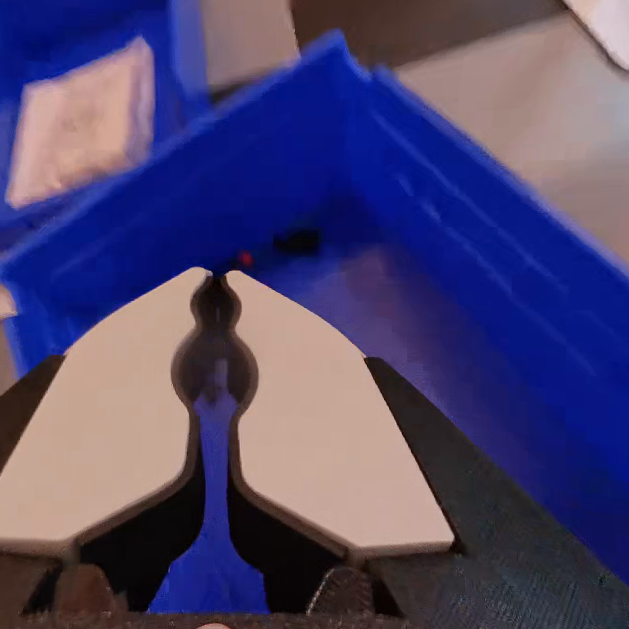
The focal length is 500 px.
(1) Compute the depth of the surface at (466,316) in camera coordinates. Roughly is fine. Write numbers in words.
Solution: Twenty-nine centimetres
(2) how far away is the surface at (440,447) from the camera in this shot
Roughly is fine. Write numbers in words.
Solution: Eight centimetres
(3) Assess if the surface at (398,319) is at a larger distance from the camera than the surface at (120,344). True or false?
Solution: True
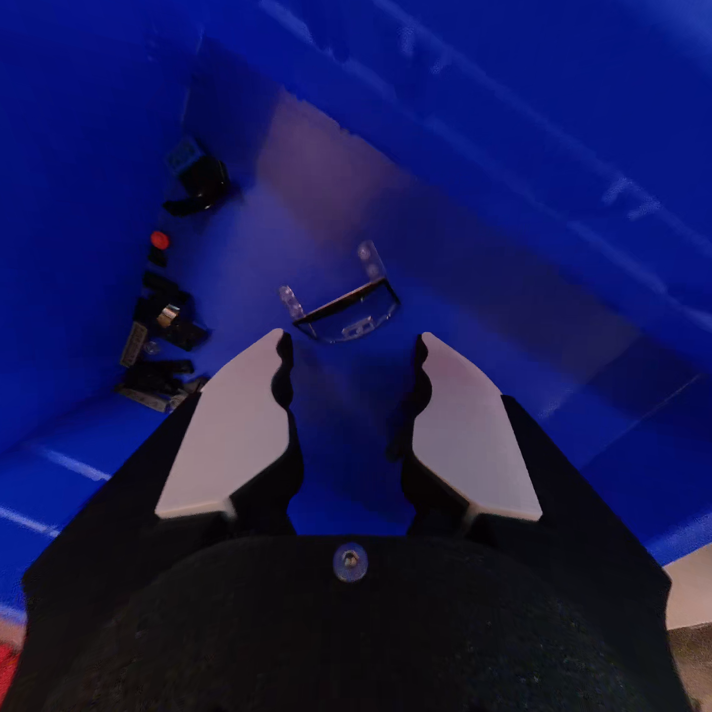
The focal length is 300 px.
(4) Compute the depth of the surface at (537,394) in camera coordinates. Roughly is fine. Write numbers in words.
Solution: Sixteen centimetres
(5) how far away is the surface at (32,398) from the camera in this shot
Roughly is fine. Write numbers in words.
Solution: Thirteen centimetres
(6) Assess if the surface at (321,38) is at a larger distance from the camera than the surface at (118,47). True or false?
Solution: False
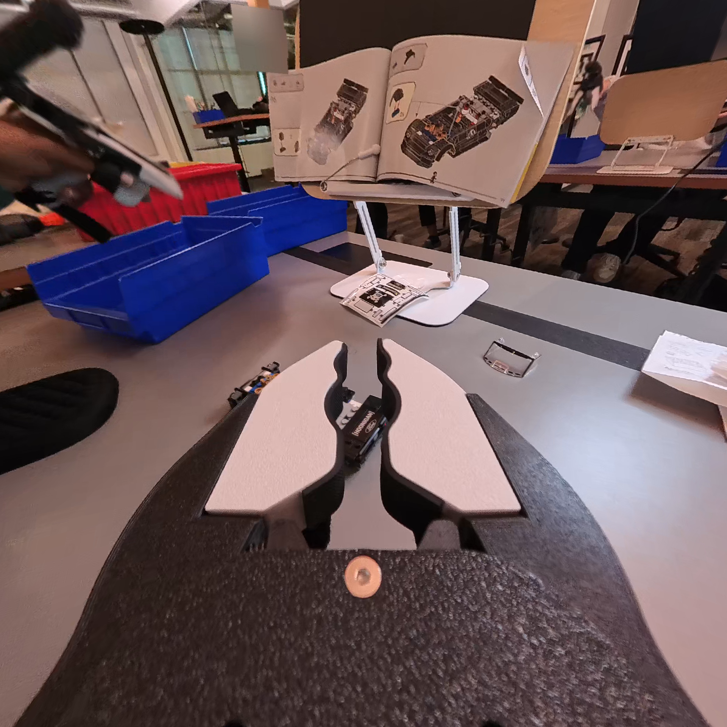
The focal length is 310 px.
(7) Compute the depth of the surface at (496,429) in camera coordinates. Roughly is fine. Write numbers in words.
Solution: Eight centimetres
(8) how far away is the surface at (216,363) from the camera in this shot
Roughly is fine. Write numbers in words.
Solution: Thirty-eight centimetres
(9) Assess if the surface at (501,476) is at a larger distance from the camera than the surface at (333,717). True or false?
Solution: True
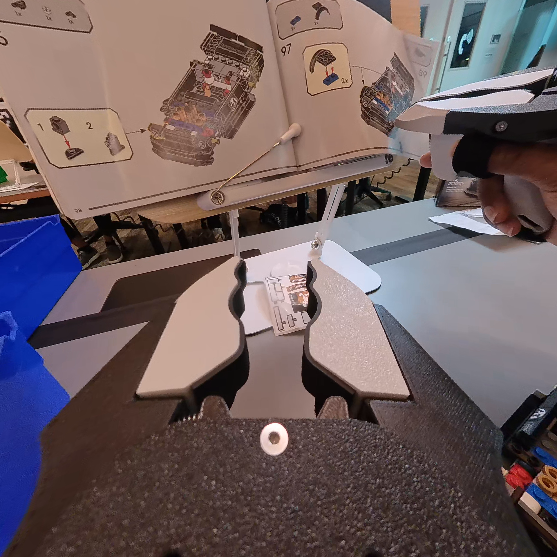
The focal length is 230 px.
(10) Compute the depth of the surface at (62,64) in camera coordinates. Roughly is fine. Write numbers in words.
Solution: Fourteen centimetres
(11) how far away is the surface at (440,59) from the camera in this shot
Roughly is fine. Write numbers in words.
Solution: Three hundred seventy-two centimetres
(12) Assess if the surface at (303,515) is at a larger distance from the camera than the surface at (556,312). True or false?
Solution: False
